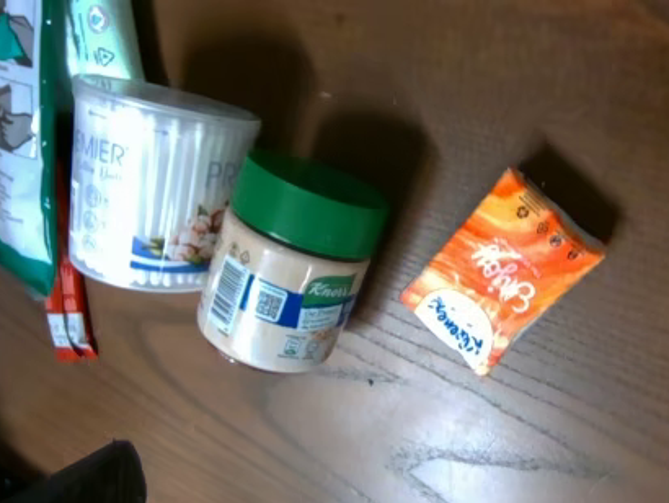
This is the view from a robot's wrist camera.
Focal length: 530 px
<question>Which way would you flick the green-lidded jar at (302, 222), left or right from the camera's view, to shrink its gap to the green packet at (2, 33)?</question>
<answer>Left.</answer>
<question>If this photo were rotated a full 360 degrees, would the orange pouch at (518, 253) end up to the left or right of the green-lidded jar at (302, 222)?</question>
<answer>Right.</answer>
<question>After turning the image a quarter turn counterclockwise, would the orange pouch at (518, 253) sit below or above the green packet at (2, 33)?</question>
<answer>Above.</answer>
<question>If a horizontal line swept down the image from its top edge, which would it touch first, the orange pouch at (518, 253) or the green packet at (2, 33)?</question>
<answer>The green packet.</answer>
